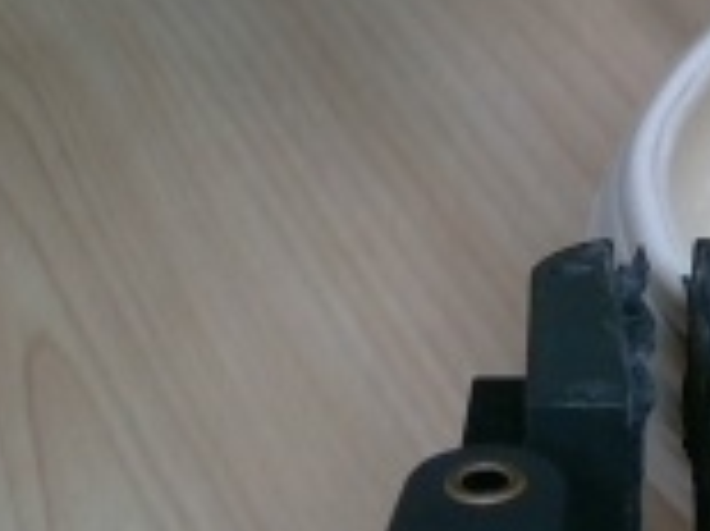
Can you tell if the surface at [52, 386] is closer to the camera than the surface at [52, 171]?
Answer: yep
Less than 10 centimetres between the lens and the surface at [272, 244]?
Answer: nope
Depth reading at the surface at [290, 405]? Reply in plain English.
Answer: The z-distance from the camera to the surface at [290, 405] is 18.3 centimetres.
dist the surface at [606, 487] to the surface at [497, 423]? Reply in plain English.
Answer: The estimated distance from the surface at [497, 423] to the surface at [606, 487] is 1.3 centimetres.
